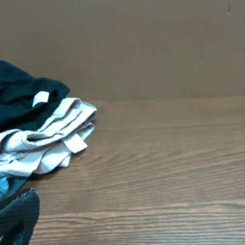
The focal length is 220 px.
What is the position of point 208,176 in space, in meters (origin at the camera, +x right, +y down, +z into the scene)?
(0.137, 0.087, 0.341)

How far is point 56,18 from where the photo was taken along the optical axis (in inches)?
20.10

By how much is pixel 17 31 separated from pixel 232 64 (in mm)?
539

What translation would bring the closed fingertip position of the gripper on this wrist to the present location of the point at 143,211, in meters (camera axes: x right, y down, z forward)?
(0.020, 0.085, 0.199)

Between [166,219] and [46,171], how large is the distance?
196 millimetres

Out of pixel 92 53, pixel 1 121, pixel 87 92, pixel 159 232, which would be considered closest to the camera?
pixel 159 232

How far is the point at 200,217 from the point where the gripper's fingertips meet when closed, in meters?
0.224

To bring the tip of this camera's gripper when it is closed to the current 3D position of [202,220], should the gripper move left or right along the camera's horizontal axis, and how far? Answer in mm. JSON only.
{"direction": "right", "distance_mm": 94}

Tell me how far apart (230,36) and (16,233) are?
0.600 meters

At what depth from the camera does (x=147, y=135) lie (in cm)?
45.7

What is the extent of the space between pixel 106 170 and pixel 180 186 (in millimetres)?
123

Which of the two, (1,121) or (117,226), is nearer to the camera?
(117,226)

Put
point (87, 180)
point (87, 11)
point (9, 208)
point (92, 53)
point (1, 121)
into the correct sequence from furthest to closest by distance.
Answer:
point (92, 53) → point (87, 11) → point (87, 180) → point (1, 121) → point (9, 208)

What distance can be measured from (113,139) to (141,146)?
0.062 m

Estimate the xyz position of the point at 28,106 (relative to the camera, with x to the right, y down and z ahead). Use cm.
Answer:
(-16.7, -2.9, 41.4)

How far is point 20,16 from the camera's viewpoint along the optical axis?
51.0 centimetres

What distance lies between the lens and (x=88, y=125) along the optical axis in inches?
19.18

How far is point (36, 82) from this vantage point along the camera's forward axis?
479 millimetres

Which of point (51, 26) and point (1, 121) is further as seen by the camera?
point (51, 26)

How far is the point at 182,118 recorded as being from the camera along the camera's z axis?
0.510 m

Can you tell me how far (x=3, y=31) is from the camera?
1.738 ft

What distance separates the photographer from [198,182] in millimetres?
331

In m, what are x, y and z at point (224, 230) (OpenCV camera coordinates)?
(0.126, 0.133, 0.258)

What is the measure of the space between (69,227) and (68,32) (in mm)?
424

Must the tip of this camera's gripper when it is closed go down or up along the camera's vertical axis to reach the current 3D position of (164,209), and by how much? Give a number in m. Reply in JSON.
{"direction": "down", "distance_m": 0.084}

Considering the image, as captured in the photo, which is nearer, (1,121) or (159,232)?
(159,232)

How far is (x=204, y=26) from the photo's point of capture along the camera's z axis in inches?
20.36
